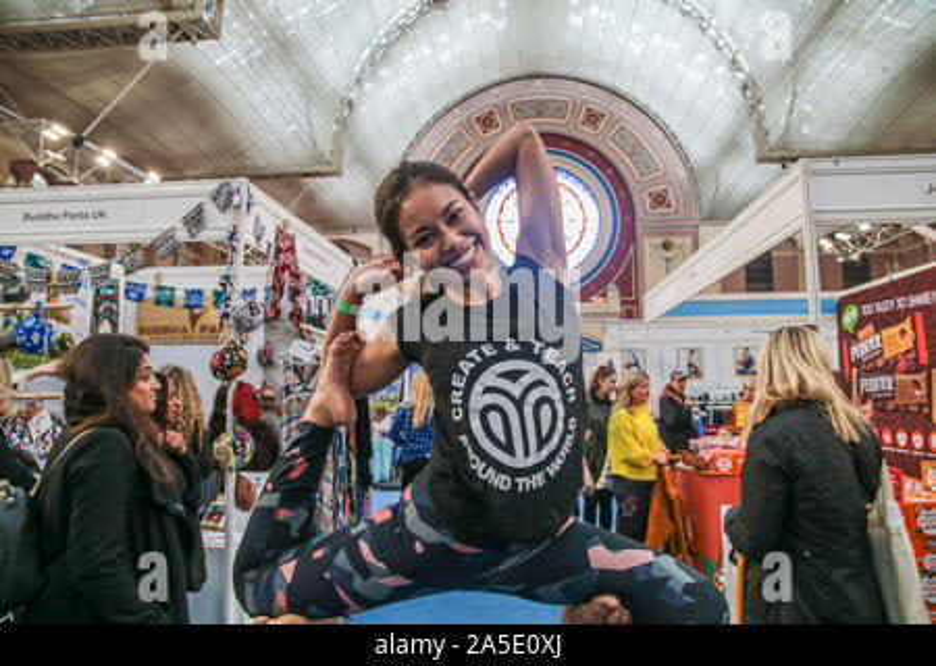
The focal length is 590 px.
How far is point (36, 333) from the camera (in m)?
3.06
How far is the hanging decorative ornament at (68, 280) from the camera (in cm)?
304.7
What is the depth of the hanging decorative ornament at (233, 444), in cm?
251.8
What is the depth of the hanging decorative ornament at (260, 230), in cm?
273.1
